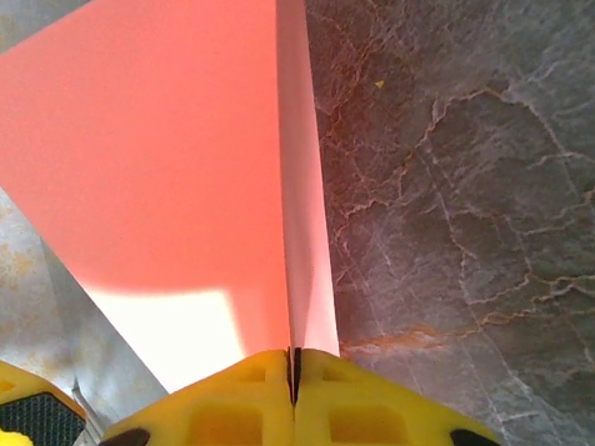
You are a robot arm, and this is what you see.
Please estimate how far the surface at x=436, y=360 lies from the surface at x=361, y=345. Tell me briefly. roughly 24 millimetres
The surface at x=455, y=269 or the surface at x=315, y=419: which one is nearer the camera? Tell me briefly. The surface at x=315, y=419 is closer.
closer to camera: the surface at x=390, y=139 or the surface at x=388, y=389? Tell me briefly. I'd say the surface at x=388, y=389.
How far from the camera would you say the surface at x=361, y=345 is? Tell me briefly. I'd estimate 129 millimetres.
